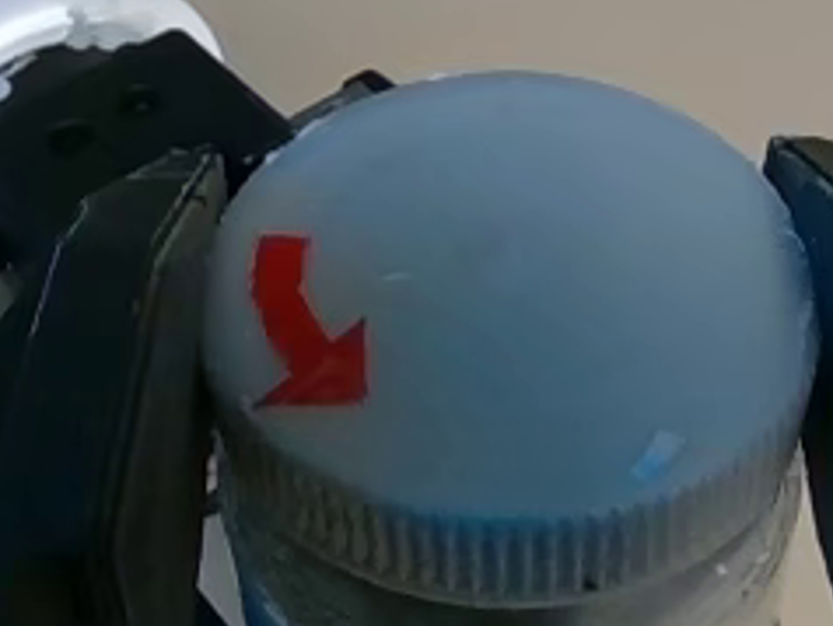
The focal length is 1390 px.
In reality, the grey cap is 4.8 cm wide.
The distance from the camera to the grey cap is 10.7 cm.
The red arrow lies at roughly 10.8 cm from the camera.
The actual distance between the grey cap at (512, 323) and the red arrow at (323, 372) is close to 1.5 cm.
